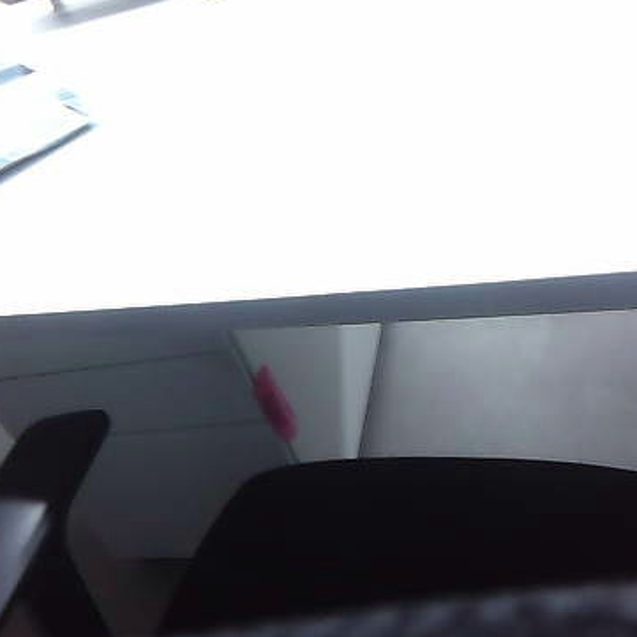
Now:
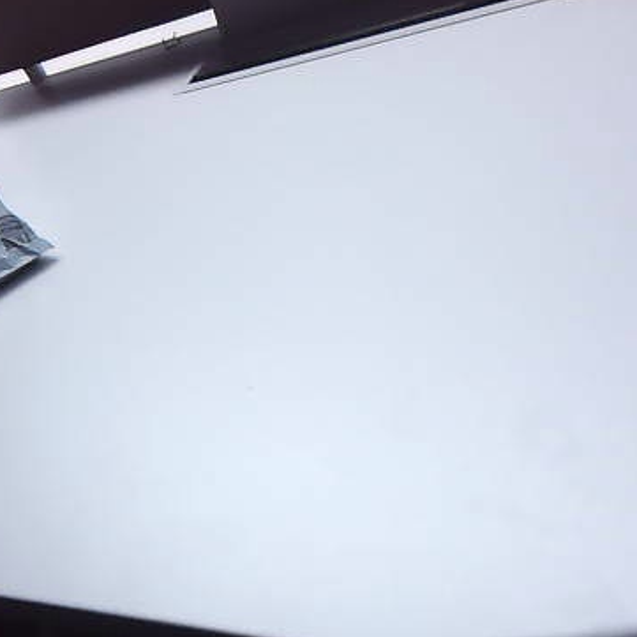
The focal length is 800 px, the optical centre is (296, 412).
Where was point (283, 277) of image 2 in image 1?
[306, 110]
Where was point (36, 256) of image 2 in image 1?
[88, 120]
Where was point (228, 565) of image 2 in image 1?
[283, 265]
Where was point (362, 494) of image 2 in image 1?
[378, 216]
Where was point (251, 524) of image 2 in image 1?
[298, 243]
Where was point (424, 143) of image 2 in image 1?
[413, 19]
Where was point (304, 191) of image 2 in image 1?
[317, 57]
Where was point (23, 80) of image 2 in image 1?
[48, 3]
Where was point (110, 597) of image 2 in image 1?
[197, 293]
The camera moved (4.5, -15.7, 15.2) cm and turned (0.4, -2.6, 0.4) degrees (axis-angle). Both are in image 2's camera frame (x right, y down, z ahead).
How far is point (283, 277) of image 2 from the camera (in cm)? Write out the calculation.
Same point in image 1: (306, 110)
Lens distortion: small
With the camera's turn undone = (306, 110) rotated by (-0.4, 2.6, -0.4) degrees = (340, 116)
Parallax in y = 116 − 277 = -161 px
Pixels from centre = 116 − 412 = -296 px
Depth = (focal length × move down − pixels from centre × move ahead) / parallax = (800 × (-15.7) − (-296) × 15.2) / (-161) = (-12560 − (-4499.2)) / (-161) = -8060.8 / (-161) = 50.1 cm
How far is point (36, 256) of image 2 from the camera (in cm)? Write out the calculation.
Same point in image 1: (88, 120)
Lens distortion: small
With the camera's turn undone = (88, 120) rotated by (-0.4, 2.6, -0.4) degrees = (125, 131)
Parallax in y = 131 − 256 = -125 px
Pixels from centre = 131 − 412 = -281 px
Depth = (focal length × move down − pixels from centre × move ahead) / parallax = (800 × (-15.7) − (-281) × 15.2) / (-125) = (-12560 − (-4271.2)) / (-125) = -8288.8 / (-125) = 66.3 cm
